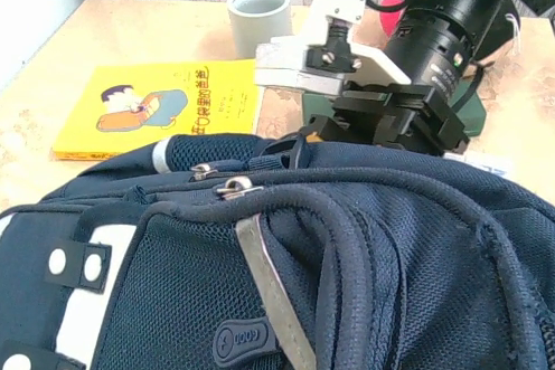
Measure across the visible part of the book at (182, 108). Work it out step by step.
Real size ~ 21.6 cm
Endpoints: (70, 114), (260, 104)
Size in the image = sqrt((260 - 70)**2 + (114 - 104)**2) = 190 px
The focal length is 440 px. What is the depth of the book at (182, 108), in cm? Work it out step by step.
Distance from the camera = focal length * real size / size in the image = 440 * 21.6 / 190 = 50.0 cm
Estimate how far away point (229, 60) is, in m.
0.572
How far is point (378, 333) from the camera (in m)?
0.096
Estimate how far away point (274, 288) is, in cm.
10.7
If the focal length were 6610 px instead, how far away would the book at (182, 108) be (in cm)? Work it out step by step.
Distance from the camera = focal length * real size / size in the image = 6610 * 21.6 / 190 = 751.5 cm
